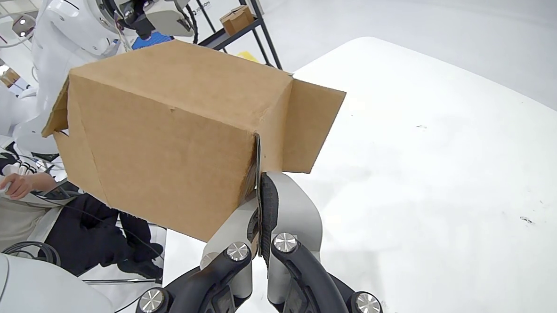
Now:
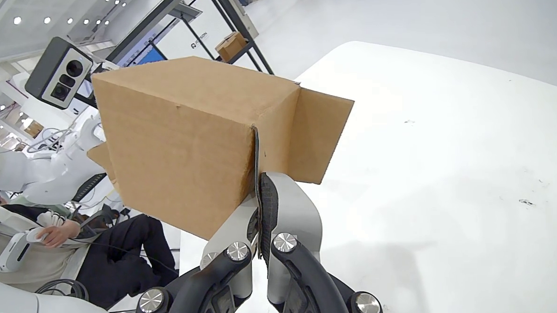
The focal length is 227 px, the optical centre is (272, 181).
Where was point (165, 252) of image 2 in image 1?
[142, 225]
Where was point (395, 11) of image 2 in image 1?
[405, 16]
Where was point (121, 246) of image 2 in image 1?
[96, 214]
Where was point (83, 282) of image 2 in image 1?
[55, 246]
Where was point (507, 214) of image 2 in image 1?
[506, 230]
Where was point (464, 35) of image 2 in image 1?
[467, 52]
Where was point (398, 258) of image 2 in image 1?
[398, 259]
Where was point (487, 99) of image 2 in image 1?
[498, 118]
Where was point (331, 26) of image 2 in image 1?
[339, 19]
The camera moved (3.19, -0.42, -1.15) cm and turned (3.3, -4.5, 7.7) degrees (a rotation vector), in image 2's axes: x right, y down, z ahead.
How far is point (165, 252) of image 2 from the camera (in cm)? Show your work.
Match in image 1: (142, 225)
Lens distortion: small
With the camera's turn undone = (142, 225) rotated by (-3.3, 4.5, -7.7) degrees = (171, 252)
Shift in x = 171 − 165 = 6 px, too small to triangulate
Estimated depth ≈ 105.2 cm
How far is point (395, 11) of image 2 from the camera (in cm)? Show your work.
Match in image 1: (405, 16)
Lens distortion: too large to triangulate
Estimated depth ≈ 194.7 cm
